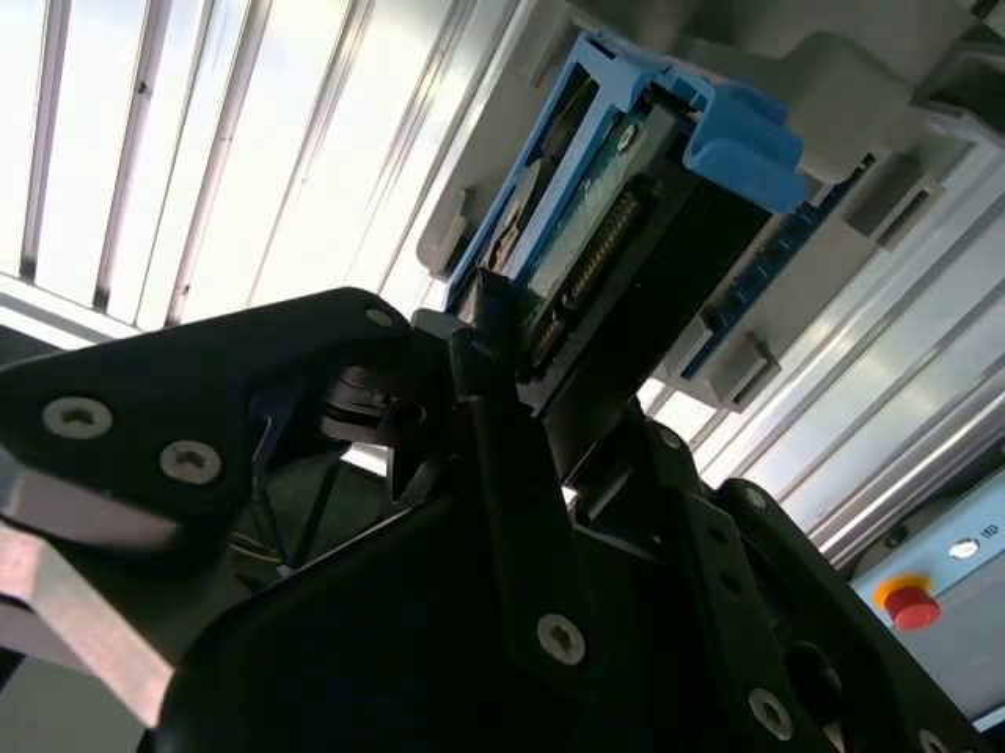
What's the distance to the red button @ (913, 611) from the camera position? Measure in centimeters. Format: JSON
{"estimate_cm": 39.3}

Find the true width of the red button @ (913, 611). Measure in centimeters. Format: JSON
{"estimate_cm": 2.8}

